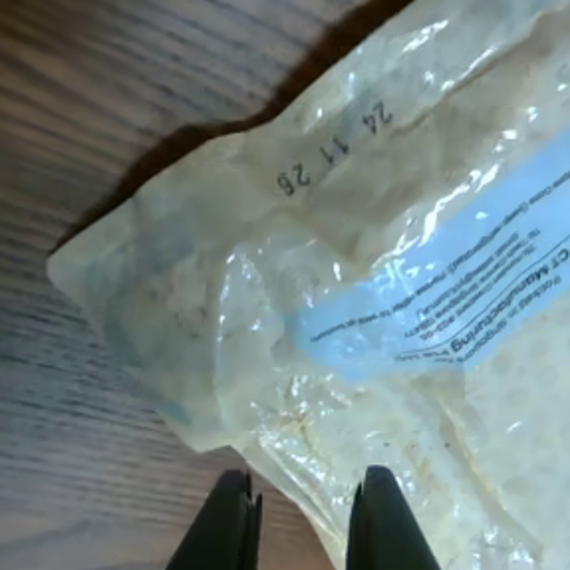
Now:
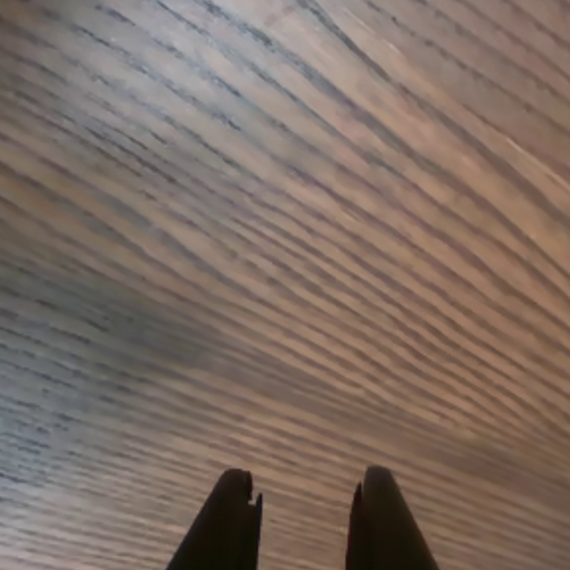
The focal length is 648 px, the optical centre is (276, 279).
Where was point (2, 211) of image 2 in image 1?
out of view
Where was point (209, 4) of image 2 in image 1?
out of view
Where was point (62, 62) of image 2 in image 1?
out of view
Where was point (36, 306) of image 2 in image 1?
out of view
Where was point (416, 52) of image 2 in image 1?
out of view
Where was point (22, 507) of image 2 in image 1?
out of view
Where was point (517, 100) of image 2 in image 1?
out of view
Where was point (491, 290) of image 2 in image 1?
hidden
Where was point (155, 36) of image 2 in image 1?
out of view
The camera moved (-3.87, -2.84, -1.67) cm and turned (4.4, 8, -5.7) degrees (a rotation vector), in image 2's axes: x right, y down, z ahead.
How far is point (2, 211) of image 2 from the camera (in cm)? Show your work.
Match in image 1: out of view, so can't triangulate
Depth ≈ 12.0 cm
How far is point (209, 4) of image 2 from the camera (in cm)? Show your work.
Match in image 1: out of view, so can't triangulate
Depth ≈ 11.8 cm
